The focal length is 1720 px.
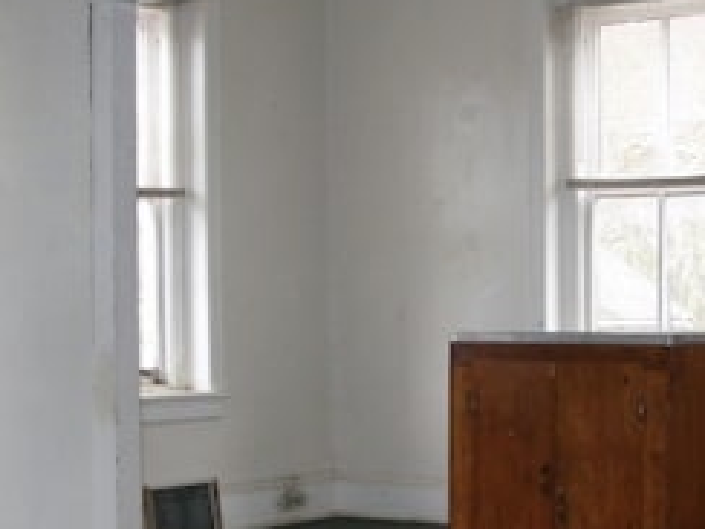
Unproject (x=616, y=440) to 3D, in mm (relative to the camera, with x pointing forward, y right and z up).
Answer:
(5470, 849, -566)

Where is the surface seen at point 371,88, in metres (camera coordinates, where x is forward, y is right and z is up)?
(9.20, 0.10, 0.93)

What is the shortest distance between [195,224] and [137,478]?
104 inches

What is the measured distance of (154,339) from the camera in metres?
8.58

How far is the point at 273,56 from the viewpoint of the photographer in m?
8.98

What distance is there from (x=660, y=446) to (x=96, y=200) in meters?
2.15

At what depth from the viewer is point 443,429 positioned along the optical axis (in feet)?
28.9

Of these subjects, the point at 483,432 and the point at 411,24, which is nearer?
the point at 483,432

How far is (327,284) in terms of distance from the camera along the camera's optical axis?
9.31 m

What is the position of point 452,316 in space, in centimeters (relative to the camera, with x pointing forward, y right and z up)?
(884, 51, -27)

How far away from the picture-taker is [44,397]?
6.22 m

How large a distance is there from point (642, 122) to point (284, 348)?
2.20 m

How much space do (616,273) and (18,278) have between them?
325 centimetres

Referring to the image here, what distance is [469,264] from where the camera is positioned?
8.77m

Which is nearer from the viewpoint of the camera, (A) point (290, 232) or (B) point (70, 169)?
(B) point (70, 169)

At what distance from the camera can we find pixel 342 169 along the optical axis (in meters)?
9.29

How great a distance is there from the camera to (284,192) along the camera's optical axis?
904cm

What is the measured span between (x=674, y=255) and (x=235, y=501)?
250cm

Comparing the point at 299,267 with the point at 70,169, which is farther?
the point at 299,267

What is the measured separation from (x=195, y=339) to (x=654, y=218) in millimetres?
2334

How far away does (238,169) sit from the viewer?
8.74 meters
